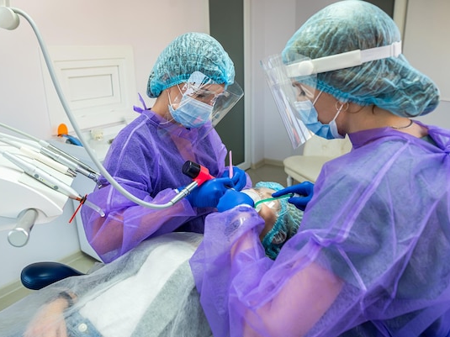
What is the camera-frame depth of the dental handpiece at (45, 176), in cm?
72.9
